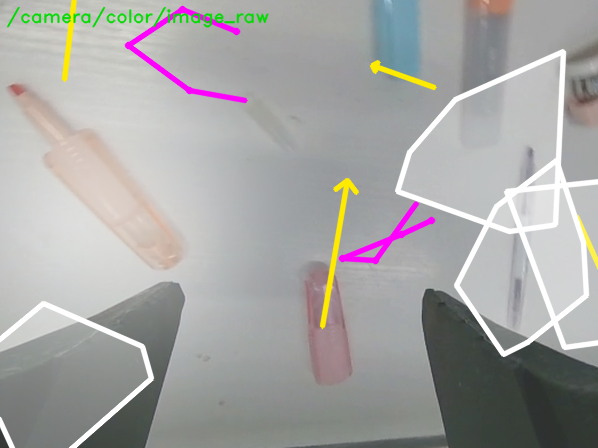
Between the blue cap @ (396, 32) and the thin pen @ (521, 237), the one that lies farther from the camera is the thin pen.
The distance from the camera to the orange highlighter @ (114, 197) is 23.2 cm.
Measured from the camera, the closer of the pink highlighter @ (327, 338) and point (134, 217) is point (134, 217).
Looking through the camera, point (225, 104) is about 24.0 cm away.
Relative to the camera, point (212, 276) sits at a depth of 27.1 cm.
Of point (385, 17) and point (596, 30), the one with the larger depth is point (596, 30).
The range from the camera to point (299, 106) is 24.8 cm.
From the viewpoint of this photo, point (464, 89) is 26.2 cm away.
